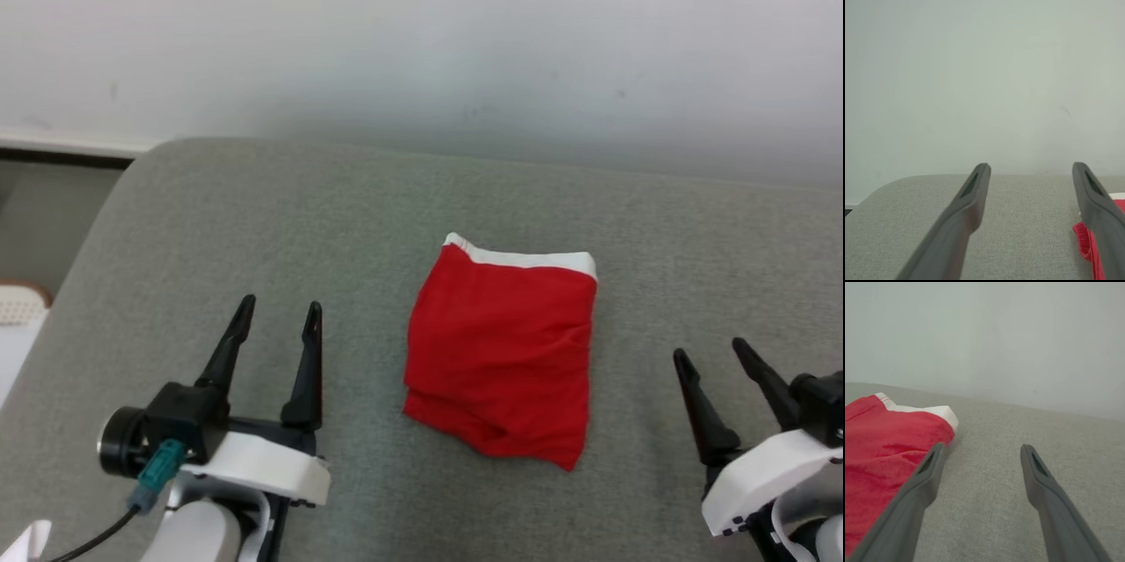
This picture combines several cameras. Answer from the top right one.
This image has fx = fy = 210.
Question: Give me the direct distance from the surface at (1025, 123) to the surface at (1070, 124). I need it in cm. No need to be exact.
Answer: ~14 cm.

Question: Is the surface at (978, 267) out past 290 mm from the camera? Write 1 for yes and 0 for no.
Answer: 0

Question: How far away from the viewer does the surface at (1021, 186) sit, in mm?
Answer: ~387 mm.

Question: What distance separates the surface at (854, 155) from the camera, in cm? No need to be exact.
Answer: ~78 cm.

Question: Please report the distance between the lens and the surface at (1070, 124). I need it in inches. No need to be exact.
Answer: ~24 in.

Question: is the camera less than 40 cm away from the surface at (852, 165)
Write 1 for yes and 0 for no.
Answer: 0

